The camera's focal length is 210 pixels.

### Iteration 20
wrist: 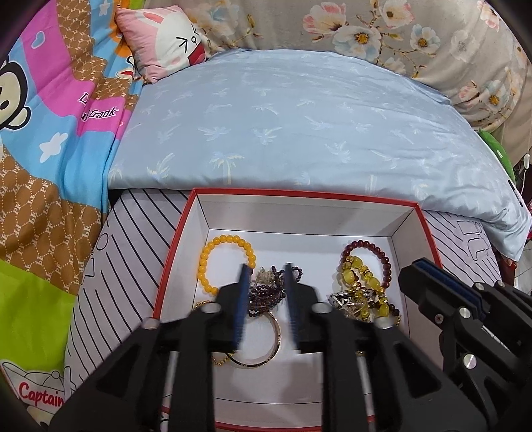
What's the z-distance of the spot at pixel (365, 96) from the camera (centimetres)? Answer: Roughly 42.2 cm from the viewpoint.
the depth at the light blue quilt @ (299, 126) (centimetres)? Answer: I'd say 29.5 cm.
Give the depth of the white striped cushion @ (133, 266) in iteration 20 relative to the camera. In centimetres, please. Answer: The white striped cushion @ (133, 266) in iteration 20 sits about 19.0 cm away.

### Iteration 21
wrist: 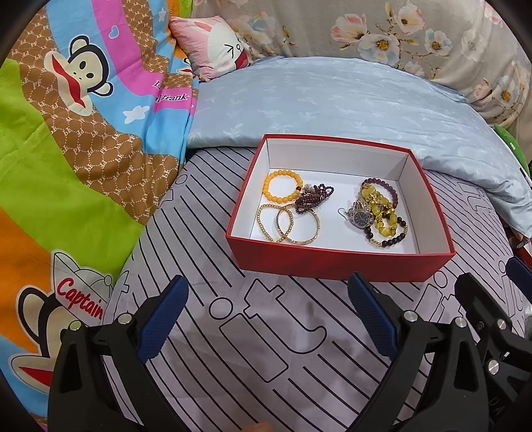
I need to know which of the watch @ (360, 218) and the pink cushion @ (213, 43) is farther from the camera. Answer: The pink cushion is the farther one.
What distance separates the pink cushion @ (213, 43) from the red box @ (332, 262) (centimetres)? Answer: roughly 87.2 cm
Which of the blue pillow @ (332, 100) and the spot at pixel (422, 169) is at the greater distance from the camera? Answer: The blue pillow @ (332, 100) is more distant.
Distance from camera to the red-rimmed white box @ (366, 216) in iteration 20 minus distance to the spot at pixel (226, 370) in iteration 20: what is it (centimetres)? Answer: Approximately 5.4 cm.
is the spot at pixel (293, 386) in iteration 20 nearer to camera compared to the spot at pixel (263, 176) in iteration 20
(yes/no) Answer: Yes.
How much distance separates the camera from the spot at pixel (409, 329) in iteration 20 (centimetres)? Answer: I'd estimate 14.9 cm.
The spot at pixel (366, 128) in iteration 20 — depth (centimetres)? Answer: I'd estimate 31.0 cm.
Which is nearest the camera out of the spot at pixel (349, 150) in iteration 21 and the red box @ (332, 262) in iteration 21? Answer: The closer one is the red box @ (332, 262) in iteration 21.
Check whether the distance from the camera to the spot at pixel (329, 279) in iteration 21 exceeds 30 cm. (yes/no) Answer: No.
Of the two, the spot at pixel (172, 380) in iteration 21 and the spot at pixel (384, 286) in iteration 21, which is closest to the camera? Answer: Should be the spot at pixel (172, 380) in iteration 21.
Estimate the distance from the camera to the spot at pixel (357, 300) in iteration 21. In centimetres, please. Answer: Roughly 9.5 cm from the viewpoint.
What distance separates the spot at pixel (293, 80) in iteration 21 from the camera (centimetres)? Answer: About 54.8 cm from the camera.
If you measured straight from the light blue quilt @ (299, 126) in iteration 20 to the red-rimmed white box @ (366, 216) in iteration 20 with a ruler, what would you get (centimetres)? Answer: Approximately 18.1 cm.
